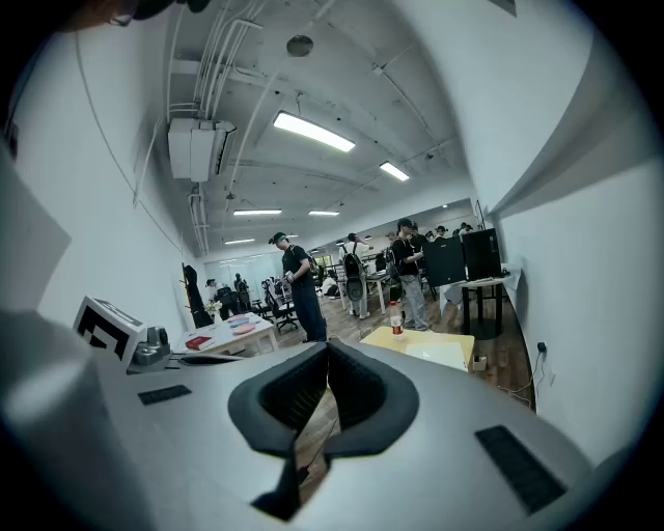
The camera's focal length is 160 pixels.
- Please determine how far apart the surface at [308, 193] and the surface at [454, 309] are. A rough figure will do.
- 4.7 m or so.
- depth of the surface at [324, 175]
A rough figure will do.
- The depth is 3.5 m.
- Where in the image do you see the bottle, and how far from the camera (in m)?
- [394, 319], 0.8 m
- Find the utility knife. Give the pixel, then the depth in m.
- I can't find the utility knife in this picture.
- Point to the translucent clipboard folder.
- I can't find the translucent clipboard folder in this picture.
